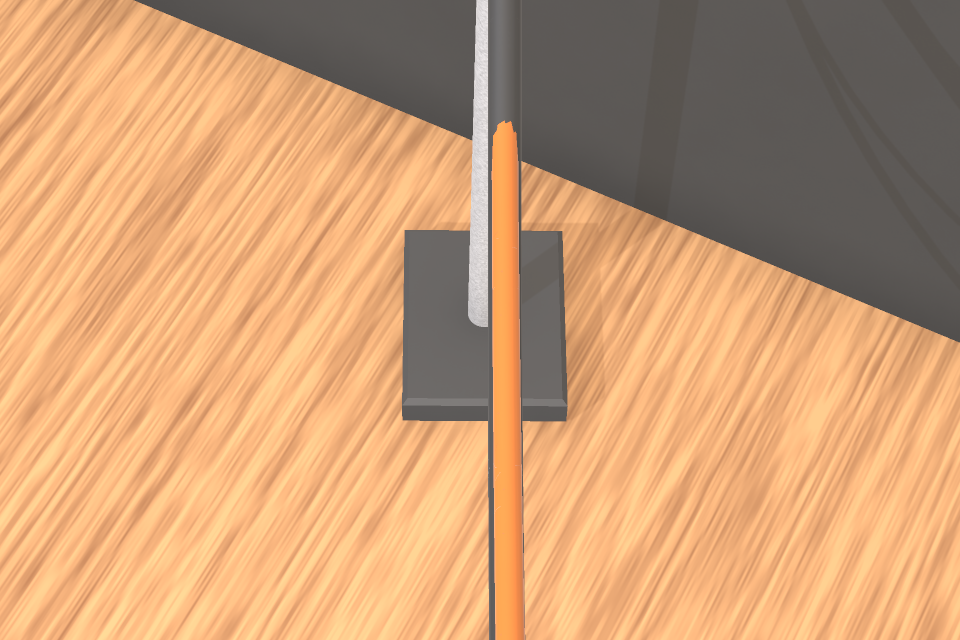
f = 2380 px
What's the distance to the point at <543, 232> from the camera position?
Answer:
36.1 in.
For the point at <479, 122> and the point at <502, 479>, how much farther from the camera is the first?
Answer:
7.5 in.
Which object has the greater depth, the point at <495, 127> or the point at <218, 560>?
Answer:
The point at <218, 560>.
